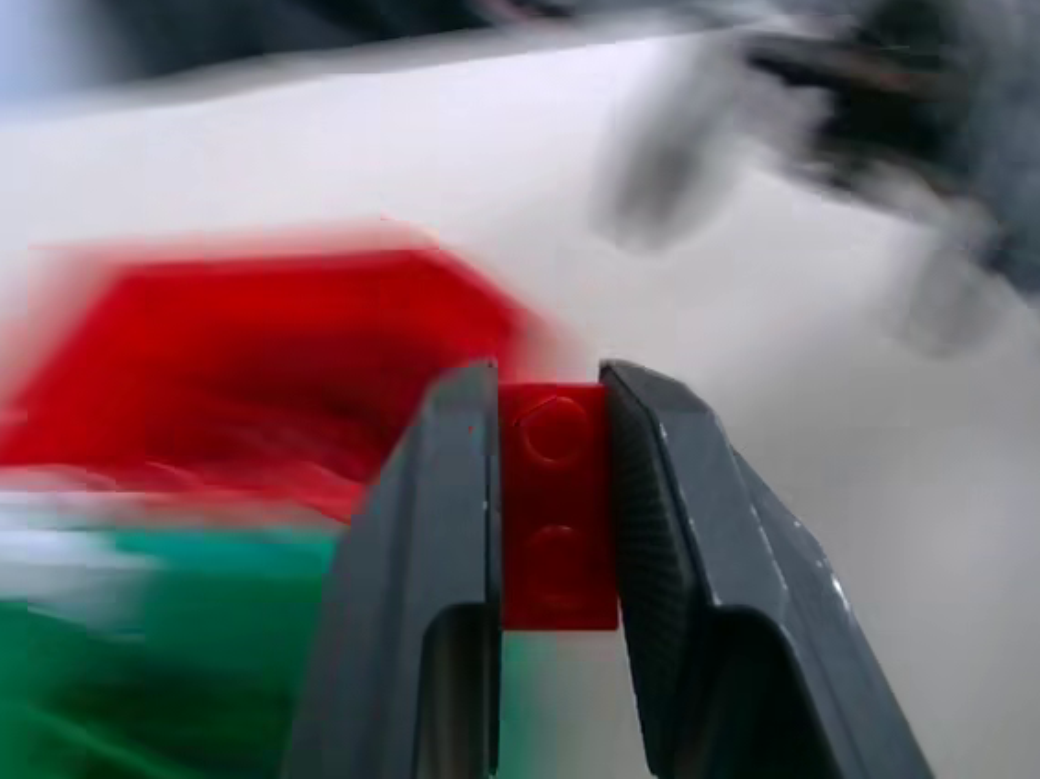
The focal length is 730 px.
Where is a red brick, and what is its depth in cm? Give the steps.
Position in the image: (557, 506)
Opposite edges: (555, 384), (561, 630)
Span in the image = sqrt((561 - 555)^2 + (630 - 384)^2) = 246 px
Real span: about 2.9 cm
Depth = focal length * real span / span in the image = 730 * 2.9 / 246 = 8.6 cm
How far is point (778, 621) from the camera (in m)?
0.057
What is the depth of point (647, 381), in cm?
8.7
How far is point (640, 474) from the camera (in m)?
0.074
